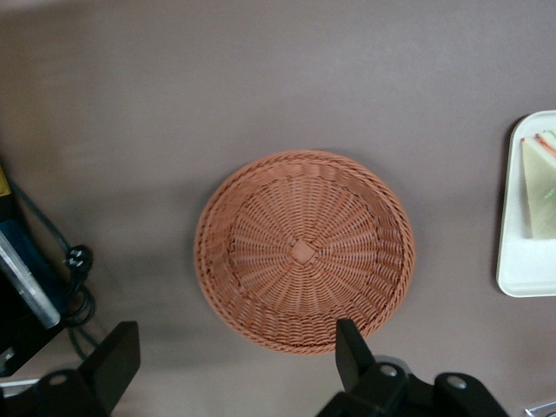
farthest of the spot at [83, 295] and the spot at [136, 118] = spot at [83, 295]
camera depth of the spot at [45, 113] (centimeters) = 46.9
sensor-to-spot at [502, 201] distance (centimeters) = 47.2
